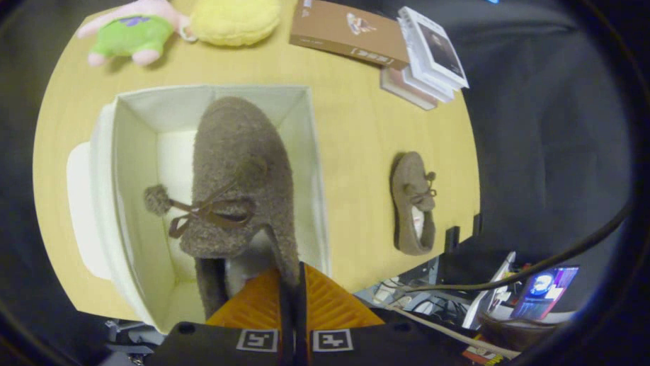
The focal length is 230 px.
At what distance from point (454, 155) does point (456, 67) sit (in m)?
0.283

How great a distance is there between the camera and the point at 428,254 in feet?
1.783

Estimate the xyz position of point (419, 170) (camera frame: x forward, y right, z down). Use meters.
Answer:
(0.433, 0.188, -0.028)

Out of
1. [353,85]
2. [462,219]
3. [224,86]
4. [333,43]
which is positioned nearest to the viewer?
[224,86]

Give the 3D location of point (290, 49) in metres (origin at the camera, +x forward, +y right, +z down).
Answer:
(0.391, -0.061, -0.310)

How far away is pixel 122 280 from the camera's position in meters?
0.138

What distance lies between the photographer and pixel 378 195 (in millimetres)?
461

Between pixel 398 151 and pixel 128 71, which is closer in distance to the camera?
pixel 128 71

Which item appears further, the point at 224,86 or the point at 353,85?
the point at 353,85

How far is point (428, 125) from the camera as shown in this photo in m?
0.546

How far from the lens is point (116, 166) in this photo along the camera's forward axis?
146 mm

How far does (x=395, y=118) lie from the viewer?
496 mm

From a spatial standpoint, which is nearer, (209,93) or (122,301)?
(209,93)

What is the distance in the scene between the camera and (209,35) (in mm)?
265

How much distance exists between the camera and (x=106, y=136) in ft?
0.436

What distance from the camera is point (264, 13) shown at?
0.882 ft

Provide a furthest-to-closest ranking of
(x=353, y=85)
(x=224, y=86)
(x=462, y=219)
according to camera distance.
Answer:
(x=462, y=219) > (x=353, y=85) > (x=224, y=86)

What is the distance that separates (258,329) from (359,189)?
0.386m

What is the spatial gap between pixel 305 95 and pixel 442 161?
0.478m

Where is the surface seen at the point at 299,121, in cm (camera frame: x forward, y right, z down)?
(24.2, -2.6, -7.6)

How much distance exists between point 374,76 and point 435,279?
209.4cm

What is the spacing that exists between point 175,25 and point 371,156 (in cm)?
47.9

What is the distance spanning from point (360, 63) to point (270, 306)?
544 millimetres
